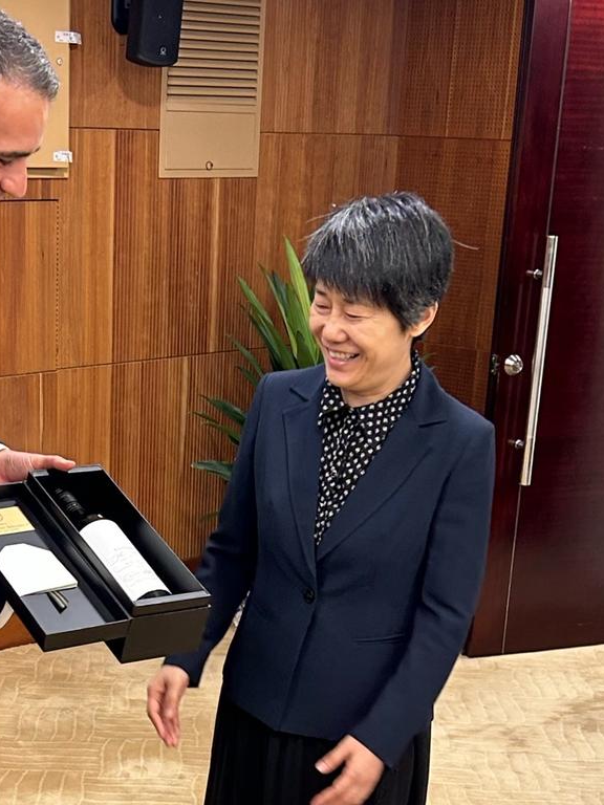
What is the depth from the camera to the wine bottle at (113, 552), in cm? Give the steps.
Edges: (60, 488), (148, 599)
True size across the line of sight: about 22.2 cm
Apparent size = sqrt((148 - 60)^2 + (599 - 488)^2) = 142 px
Focal length: about 1160 px
Distance = focal length * true size / apparent size = 1160 * 22.2 / 142 = 181.4 cm
